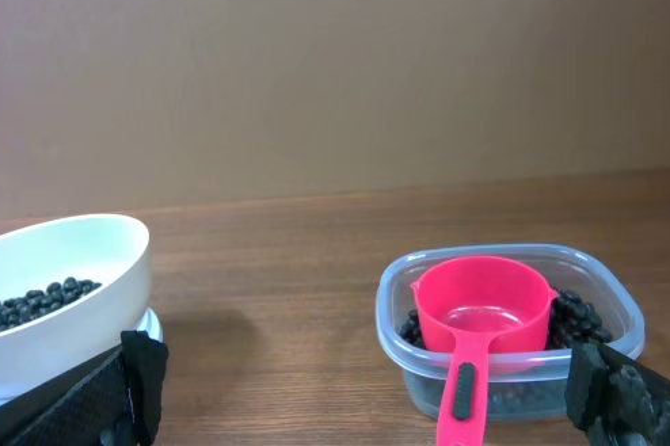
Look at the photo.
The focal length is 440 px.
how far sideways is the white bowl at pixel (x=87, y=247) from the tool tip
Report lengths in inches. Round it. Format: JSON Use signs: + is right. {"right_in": -10}
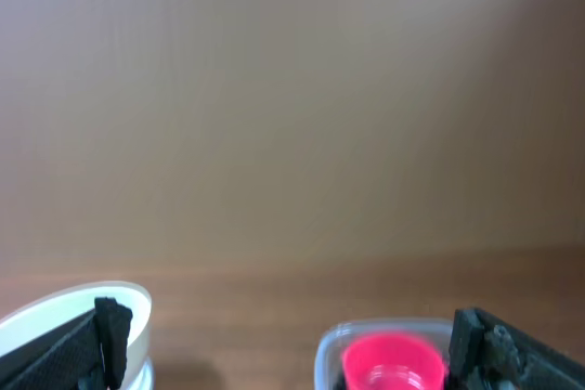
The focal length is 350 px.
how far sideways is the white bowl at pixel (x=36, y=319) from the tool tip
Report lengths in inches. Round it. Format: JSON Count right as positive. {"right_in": -12}
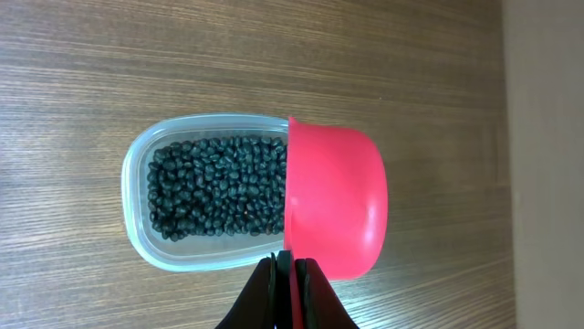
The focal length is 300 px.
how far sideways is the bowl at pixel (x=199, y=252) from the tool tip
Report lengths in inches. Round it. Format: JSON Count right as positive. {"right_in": -3}
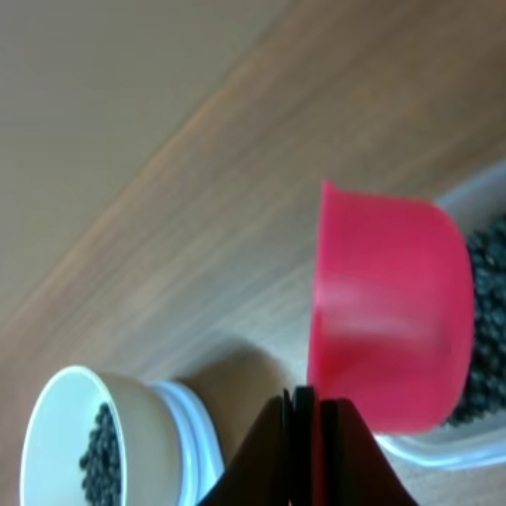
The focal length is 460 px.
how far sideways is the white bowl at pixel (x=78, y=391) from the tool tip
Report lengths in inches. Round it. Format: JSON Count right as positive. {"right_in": -8}
